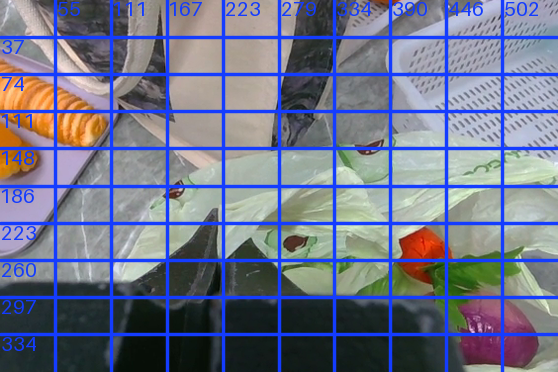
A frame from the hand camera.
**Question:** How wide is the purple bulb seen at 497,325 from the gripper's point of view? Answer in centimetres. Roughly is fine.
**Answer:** 5 centimeters

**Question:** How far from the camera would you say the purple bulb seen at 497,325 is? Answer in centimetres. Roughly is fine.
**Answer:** 24 centimeters

